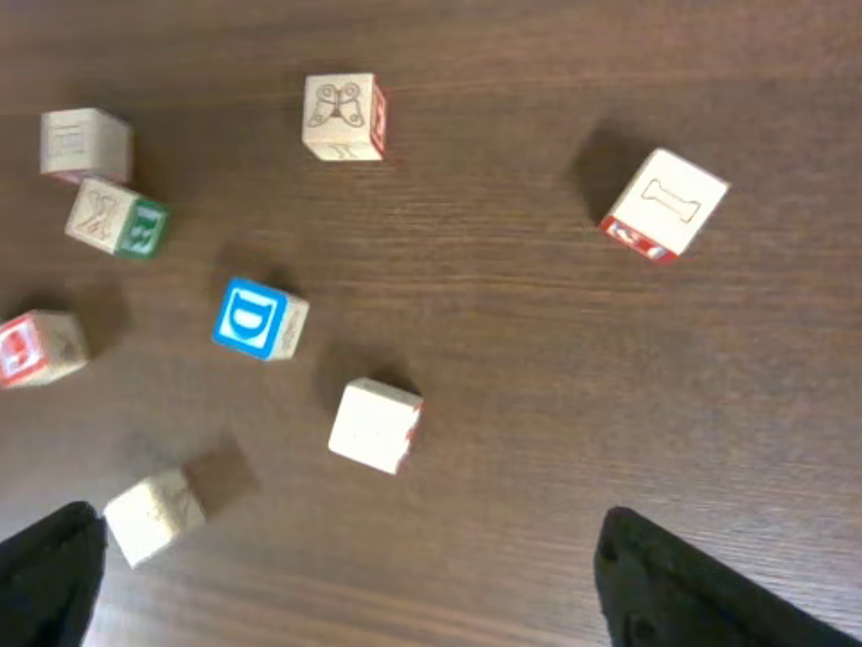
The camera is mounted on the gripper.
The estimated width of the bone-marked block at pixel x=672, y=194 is 1.2 inches.
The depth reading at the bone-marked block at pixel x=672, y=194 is 8.6 inches.
